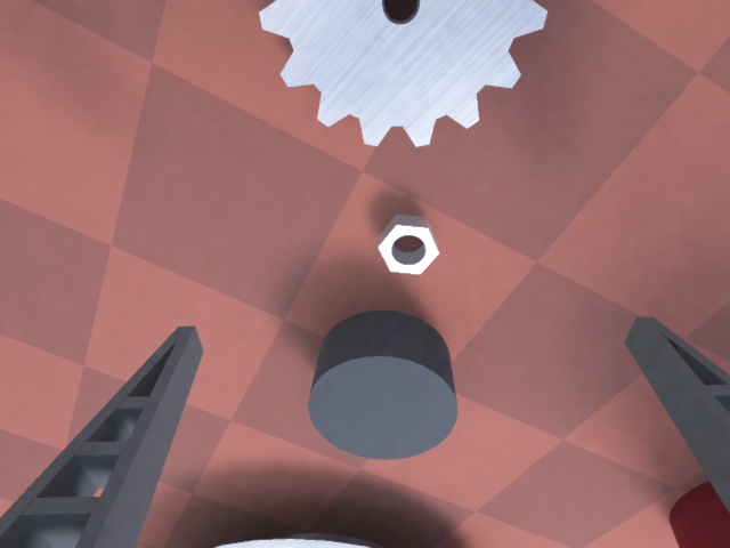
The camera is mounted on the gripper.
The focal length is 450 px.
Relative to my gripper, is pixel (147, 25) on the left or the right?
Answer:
left
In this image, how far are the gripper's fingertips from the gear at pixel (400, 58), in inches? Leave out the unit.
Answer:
2.1
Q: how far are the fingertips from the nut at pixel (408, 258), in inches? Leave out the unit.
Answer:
1.1
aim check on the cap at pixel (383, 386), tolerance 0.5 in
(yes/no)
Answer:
No
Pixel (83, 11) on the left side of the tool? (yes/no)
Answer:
Yes
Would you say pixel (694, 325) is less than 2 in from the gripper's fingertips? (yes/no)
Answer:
No
